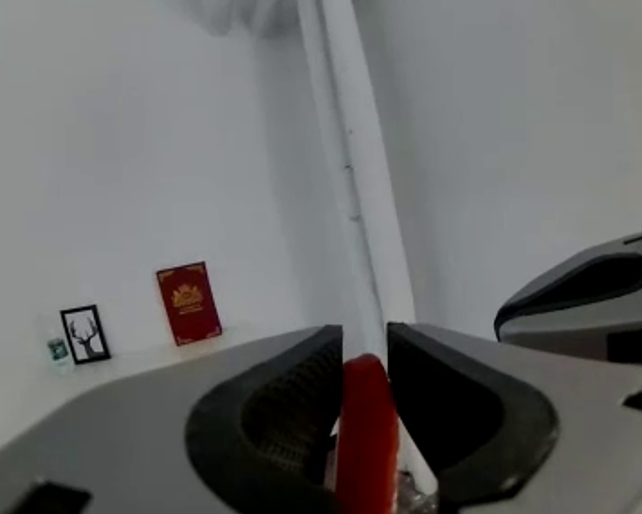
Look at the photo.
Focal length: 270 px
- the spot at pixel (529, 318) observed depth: 126 mm
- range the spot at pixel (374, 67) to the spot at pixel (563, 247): 836 mm
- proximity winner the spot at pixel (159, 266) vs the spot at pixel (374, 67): the spot at pixel (374, 67)
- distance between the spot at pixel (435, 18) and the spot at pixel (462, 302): 881 mm
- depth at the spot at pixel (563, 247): 489 mm
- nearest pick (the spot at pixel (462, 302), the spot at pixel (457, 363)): the spot at pixel (457, 363)
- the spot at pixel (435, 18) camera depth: 519 mm
